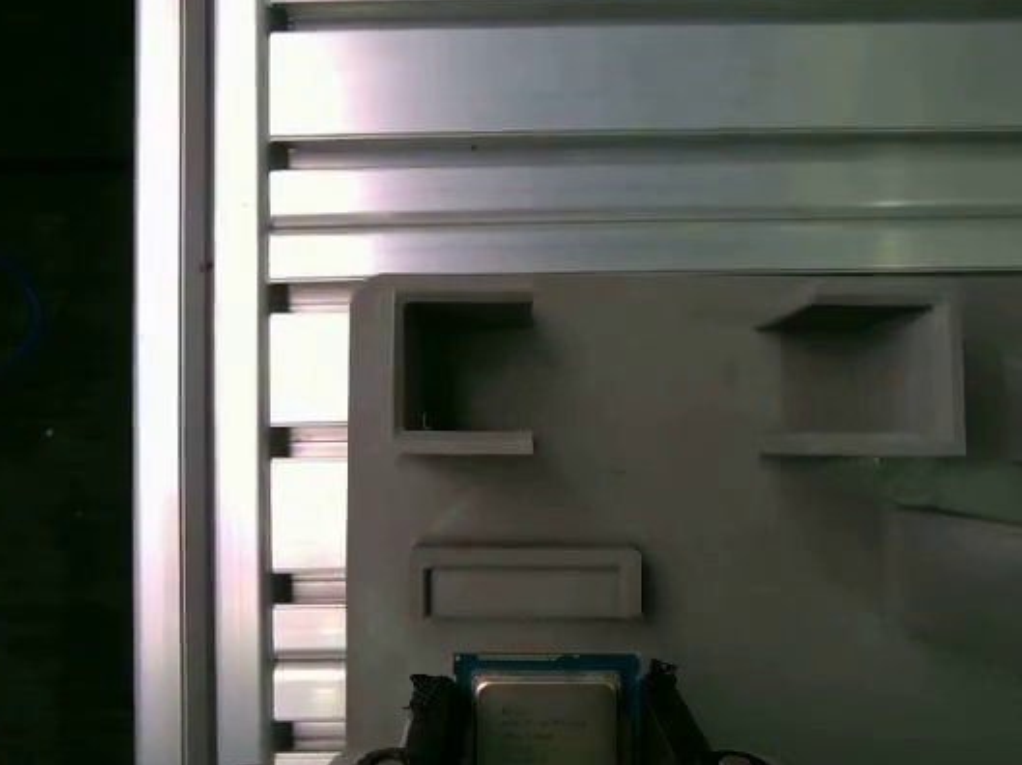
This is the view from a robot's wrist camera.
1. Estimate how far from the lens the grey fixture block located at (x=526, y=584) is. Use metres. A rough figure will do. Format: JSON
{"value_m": 0.19}
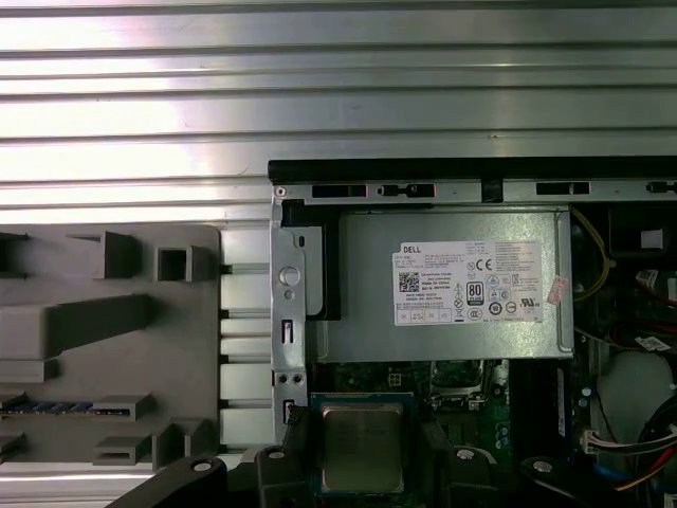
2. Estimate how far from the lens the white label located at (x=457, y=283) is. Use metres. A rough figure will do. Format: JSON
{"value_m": 0.22}
